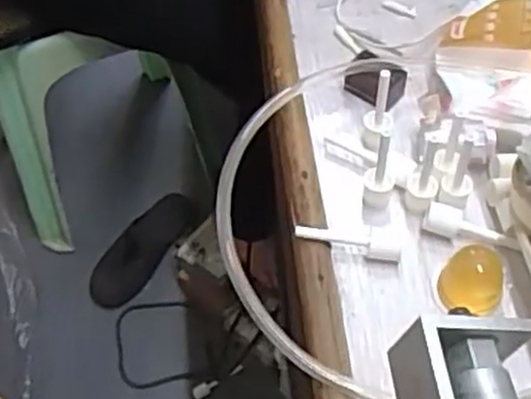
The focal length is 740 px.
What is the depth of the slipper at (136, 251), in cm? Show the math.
Opposite edges: (185, 195), (96, 306)
Actual span across the line of sight ~ 23.2 cm
Span in pixels = sqrt((185 - 96)**2 + (306 - 195)**2) = 142 px
Distance from the camera = focal length * actual span / span in pixels = 740 * 23.2 / 142 = 120.9 cm
